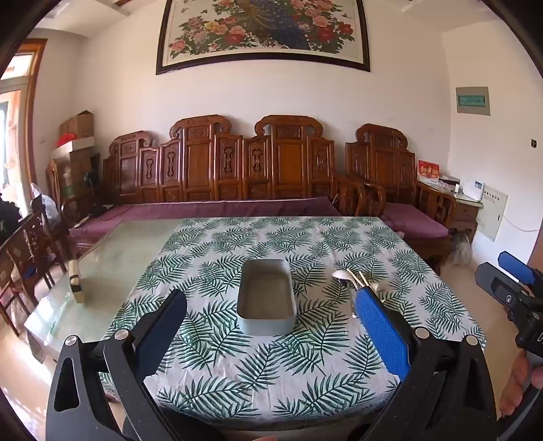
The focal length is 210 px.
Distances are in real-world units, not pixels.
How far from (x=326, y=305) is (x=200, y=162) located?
4.708 ft

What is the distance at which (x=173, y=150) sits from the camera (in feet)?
4.86

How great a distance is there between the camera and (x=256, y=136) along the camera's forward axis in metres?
1.47

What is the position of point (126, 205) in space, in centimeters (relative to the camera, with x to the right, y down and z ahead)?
(-126.3, -22.4, 150.2)

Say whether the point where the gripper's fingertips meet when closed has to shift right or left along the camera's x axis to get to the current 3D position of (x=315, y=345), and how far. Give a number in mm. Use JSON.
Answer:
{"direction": "right", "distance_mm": 91}

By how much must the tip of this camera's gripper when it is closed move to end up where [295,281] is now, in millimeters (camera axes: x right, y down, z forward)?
(68, 104, 427)

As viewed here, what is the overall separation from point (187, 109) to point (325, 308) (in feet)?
5.59

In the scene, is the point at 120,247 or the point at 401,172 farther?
the point at 401,172

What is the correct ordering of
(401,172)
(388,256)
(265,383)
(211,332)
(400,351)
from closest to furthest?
(400,351) → (265,383) → (211,332) → (388,256) → (401,172)

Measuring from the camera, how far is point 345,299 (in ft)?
1.59

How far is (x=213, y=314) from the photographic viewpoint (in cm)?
44.4

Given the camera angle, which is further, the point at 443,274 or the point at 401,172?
the point at 401,172

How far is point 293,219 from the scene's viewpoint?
932 millimetres

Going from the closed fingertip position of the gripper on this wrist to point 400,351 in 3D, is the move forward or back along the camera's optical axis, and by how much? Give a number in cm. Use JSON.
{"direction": "back", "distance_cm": 6.8}

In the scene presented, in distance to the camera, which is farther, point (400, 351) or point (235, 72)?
point (235, 72)

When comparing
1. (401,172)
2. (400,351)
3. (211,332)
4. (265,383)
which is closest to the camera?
(400,351)

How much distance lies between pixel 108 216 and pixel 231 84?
1424 millimetres

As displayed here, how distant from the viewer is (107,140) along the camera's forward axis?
4.684ft

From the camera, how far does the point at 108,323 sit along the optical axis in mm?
365

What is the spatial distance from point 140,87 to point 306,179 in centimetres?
172.0

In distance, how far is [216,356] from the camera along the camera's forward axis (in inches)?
13.52

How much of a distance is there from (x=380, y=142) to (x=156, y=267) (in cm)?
177.3

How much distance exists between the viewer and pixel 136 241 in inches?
29.35

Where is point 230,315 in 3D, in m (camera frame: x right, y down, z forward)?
(-0.093, 0.193, 0.445)

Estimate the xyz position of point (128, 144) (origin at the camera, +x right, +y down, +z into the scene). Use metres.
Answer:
(-1.286, -0.776, 1.435)

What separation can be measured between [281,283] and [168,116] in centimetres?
165.8

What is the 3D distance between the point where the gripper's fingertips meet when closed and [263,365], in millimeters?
295
